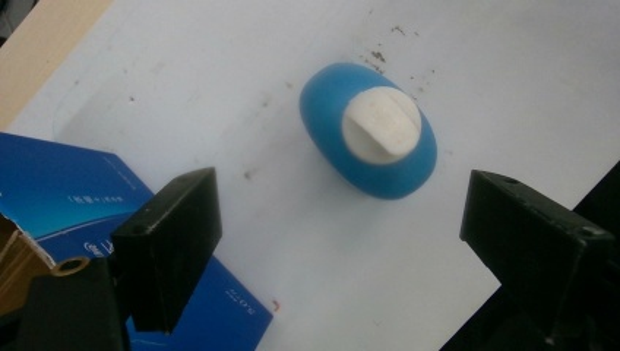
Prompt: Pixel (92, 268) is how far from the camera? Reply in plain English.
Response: The camera is 2.5 inches from pixel (92, 268).

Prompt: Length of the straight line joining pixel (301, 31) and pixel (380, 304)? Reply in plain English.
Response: Around 11.4 inches, point to point.

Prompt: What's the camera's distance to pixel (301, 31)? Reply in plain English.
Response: Around 13.0 inches.

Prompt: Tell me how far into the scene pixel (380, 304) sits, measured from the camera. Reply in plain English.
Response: About 12.3 inches from the camera.

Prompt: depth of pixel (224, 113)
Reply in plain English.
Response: It's 13.2 inches away.

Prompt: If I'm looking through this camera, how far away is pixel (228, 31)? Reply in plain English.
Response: About 13.3 inches from the camera.

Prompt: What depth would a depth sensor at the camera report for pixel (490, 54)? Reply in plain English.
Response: Its depth is about 12.2 inches.

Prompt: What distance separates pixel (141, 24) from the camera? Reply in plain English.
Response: It's 13.6 inches away.

